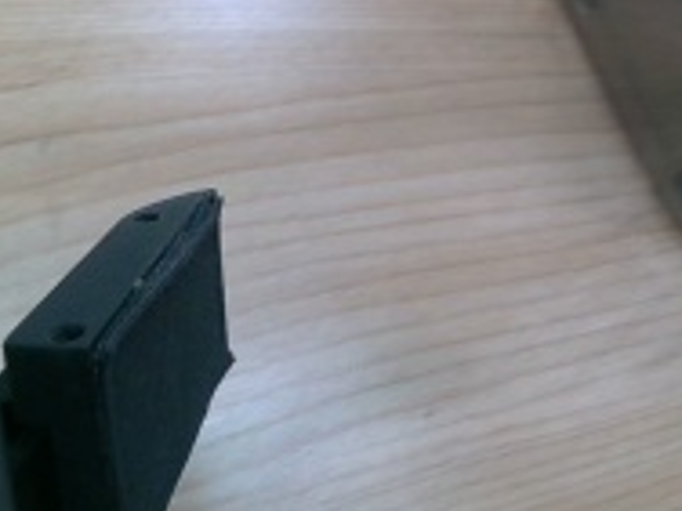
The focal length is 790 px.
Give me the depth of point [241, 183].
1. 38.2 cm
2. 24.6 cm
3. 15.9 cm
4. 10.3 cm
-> 3.
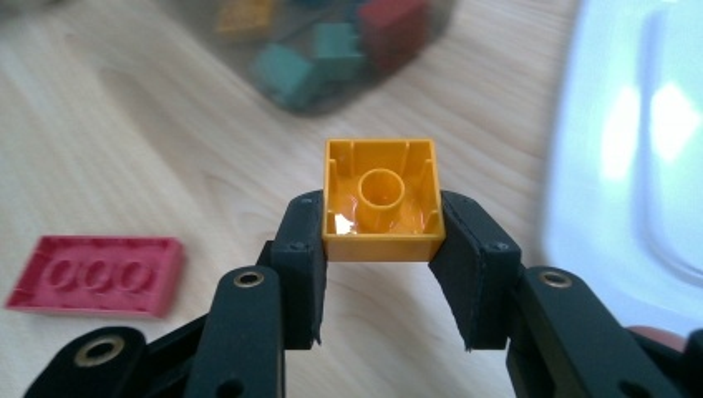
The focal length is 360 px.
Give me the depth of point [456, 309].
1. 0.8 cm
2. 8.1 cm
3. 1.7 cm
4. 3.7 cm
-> 2.
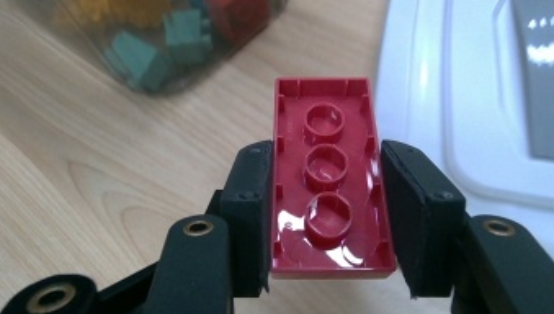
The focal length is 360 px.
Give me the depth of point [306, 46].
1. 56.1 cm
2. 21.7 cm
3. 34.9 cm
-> 2.
